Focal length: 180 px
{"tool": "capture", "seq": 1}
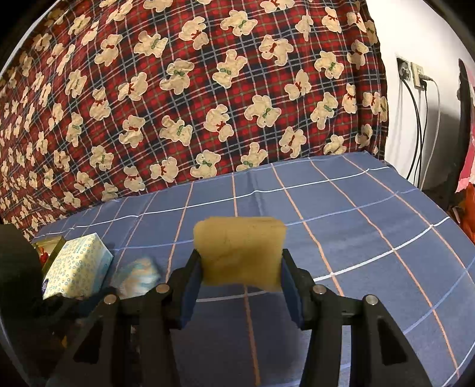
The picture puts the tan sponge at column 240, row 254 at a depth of 102 millimeters.
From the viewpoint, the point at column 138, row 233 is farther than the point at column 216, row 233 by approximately 163 millimeters.
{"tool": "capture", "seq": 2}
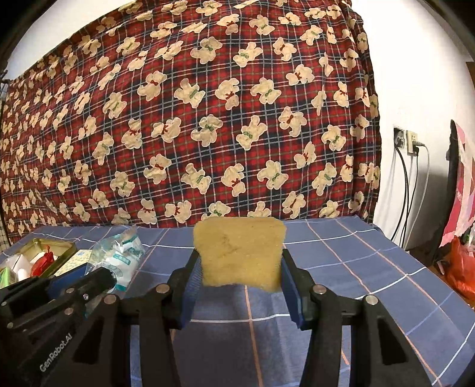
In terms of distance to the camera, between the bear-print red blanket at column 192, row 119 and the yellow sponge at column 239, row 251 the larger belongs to the bear-print red blanket.
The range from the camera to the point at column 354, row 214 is 465 millimeters.
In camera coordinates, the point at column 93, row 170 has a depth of 385 millimeters.
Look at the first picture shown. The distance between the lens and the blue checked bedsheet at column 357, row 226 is 199 millimeters.
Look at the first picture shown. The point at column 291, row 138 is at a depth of 385 millimeters.
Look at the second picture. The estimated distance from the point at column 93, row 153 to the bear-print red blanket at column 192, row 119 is 284 millimeters.
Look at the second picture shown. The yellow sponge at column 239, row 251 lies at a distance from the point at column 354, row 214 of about 503 millimeters.
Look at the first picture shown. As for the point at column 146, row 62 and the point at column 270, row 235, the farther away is the point at column 146, row 62.
